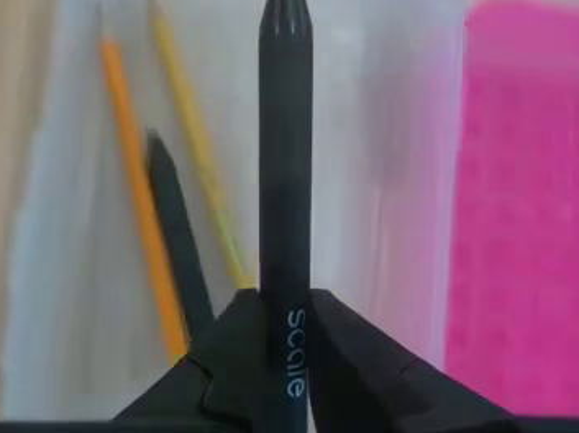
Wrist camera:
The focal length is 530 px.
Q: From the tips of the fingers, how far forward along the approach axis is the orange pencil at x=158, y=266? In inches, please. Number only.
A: 2.9
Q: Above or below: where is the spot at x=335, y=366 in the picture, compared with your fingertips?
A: Below.
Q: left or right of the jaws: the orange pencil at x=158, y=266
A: left
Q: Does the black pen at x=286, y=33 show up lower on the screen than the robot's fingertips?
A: No.
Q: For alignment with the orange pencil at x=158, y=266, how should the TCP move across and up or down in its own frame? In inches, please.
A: 1.4 left, then 1.0 down
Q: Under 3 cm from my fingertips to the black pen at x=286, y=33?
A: No.
